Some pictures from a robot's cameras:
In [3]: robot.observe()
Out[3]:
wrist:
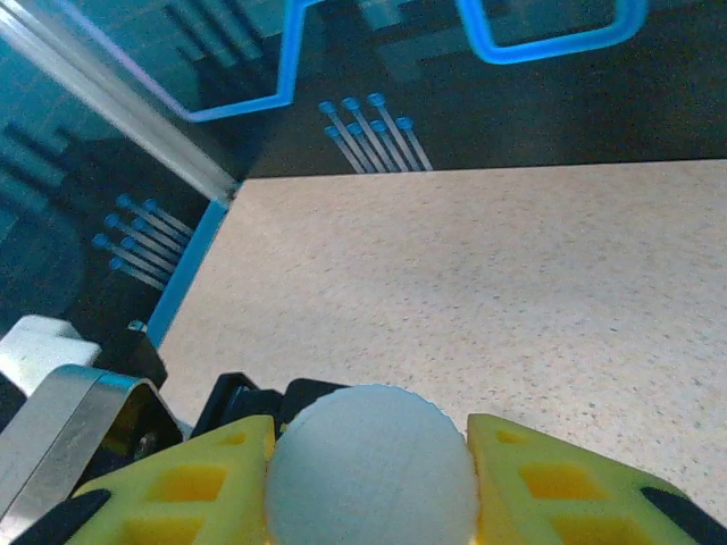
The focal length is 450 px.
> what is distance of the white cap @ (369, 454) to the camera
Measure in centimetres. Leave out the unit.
7.7
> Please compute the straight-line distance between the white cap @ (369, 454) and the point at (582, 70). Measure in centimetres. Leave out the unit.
41.6
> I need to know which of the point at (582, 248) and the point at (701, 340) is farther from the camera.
point at (582, 248)
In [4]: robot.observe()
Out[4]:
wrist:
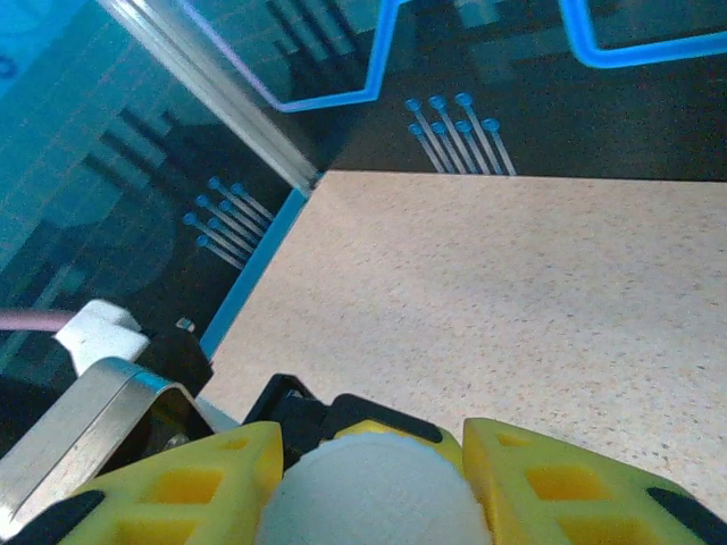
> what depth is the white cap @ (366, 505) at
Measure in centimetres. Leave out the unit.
7.6
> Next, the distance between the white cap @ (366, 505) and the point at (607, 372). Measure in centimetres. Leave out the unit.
37.9
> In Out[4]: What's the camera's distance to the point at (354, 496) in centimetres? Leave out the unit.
7.7
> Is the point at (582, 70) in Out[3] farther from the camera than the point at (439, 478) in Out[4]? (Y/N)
Y
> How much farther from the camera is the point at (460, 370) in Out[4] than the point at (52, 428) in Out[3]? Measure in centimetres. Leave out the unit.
37.0
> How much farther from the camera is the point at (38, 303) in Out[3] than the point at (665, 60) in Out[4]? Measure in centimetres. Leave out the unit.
27.1
